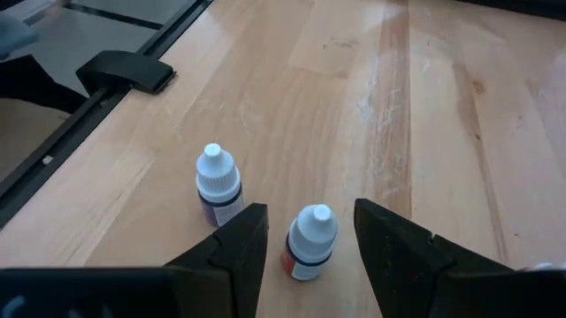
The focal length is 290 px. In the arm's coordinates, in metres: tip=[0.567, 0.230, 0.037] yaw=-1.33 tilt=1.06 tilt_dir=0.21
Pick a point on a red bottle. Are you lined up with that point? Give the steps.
Red bottle: at (309, 242)
Going straight down, the gripper lands at: (303, 245)
Offset right in the image ≈ -0.002 m
Offset up in the image ≈ -0.015 m
Image right, in the arm's axes = (cos(yaw), sin(yaw)) = (cos(-1.33), sin(-1.33)) = (0.238, -0.971)
Image up, in the arm's axes = (-sin(yaw), cos(yaw)) = (0.971, 0.238)
Move = offset right * image right + offset up * image up = -0.002 * (0.238, -0.971) + (-0.015) * (0.971, 0.238) = (-0.015, -0.002) m
Target = tip + move = (0.567, 0.230) + (-0.015, -0.002) = (0.552, 0.228) m
Distance to move = sqrt((-0.015)^2 + (-0.002)^2) = 0.015 m
Lined up (within 0.02 m)? 0.015 < 0.02, so yes
